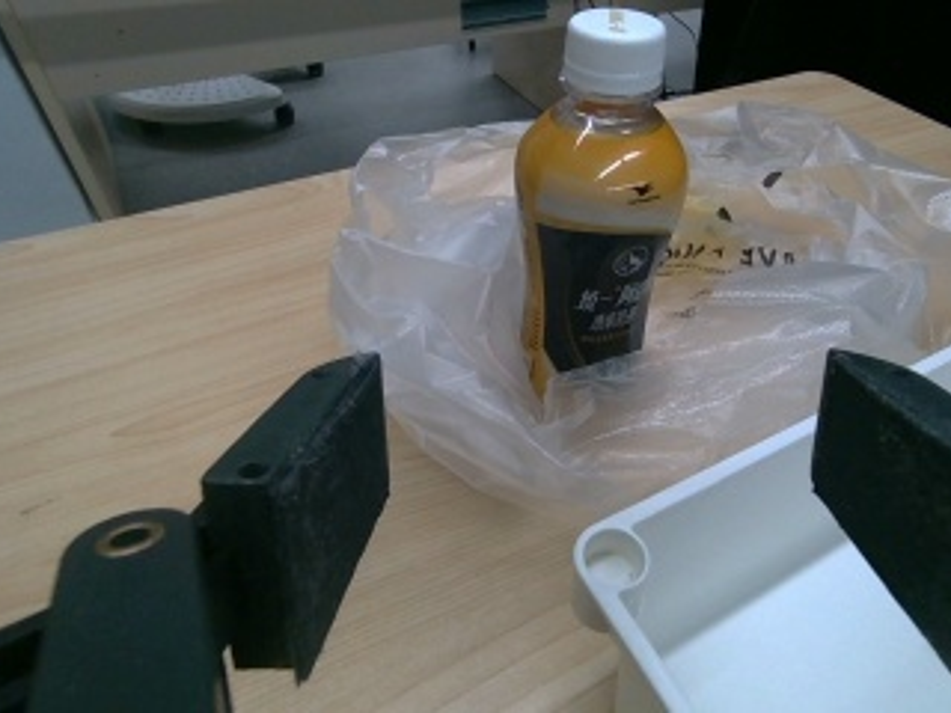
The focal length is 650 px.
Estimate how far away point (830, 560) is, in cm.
24.7
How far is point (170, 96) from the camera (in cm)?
165.0
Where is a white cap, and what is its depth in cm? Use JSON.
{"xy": [616, 37], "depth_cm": 18.1}
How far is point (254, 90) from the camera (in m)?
1.684
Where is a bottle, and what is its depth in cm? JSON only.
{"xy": [601, 161], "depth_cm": 19.8}
